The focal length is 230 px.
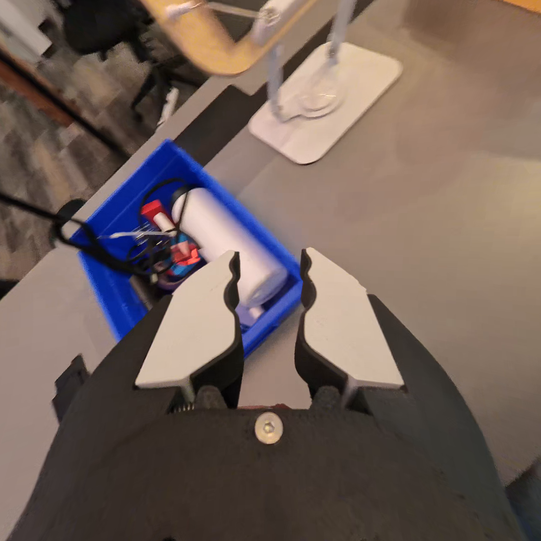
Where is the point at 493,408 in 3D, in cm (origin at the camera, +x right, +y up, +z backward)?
(22.4, -13.9, -22.8)

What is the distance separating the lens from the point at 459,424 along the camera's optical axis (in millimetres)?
53

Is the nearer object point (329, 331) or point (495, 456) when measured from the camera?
point (329, 331)

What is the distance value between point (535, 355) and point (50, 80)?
3903 millimetres

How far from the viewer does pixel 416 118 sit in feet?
1.09

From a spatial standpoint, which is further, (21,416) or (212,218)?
(21,416)

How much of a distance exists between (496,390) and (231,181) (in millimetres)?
448

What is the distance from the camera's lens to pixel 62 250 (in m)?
0.51

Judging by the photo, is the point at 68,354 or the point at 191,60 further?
the point at 68,354

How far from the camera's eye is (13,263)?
1.73 metres

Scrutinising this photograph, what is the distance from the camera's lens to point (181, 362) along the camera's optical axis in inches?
2.63

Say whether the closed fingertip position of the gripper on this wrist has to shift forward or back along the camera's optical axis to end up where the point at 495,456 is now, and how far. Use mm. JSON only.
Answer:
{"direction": "forward", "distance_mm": 76}

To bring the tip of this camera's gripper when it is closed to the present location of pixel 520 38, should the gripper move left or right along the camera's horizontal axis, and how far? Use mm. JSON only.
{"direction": "right", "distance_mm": 349}

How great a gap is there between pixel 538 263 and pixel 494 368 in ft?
0.41

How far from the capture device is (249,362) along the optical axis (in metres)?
0.31

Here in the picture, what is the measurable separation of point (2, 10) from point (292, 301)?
4215 mm

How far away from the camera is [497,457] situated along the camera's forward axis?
0.717 feet

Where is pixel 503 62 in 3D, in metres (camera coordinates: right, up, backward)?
(0.323, 0.288, -0.315)

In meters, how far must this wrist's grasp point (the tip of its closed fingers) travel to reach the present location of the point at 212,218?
0.18

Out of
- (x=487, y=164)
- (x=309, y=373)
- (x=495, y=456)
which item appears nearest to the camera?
(x=309, y=373)

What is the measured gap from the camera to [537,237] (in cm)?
25.3

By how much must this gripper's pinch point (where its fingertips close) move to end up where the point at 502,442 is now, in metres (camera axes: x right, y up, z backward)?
(0.225, -0.177, -0.077)

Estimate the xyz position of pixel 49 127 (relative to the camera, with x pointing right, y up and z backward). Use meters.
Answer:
(-2.050, 1.328, -2.108)

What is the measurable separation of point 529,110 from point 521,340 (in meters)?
0.29

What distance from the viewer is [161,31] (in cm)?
196.0

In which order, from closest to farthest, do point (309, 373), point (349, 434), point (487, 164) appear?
point (349, 434) → point (309, 373) → point (487, 164)

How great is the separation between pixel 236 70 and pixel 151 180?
0.20m
